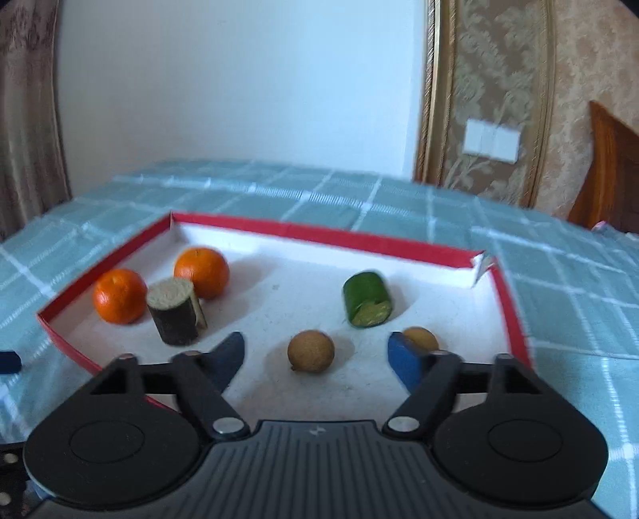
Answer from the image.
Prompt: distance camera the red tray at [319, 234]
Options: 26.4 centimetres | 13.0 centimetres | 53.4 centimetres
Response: 26.4 centimetres

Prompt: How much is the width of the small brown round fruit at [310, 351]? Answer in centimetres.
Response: 2.8 centimetres

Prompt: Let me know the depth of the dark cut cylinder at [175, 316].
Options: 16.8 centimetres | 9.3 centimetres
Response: 16.8 centimetres

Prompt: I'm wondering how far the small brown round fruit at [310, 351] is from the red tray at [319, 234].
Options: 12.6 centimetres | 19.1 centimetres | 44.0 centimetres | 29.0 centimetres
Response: 12.6 centimetres

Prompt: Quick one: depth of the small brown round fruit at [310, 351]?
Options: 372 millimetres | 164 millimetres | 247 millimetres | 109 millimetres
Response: 164 millimetres

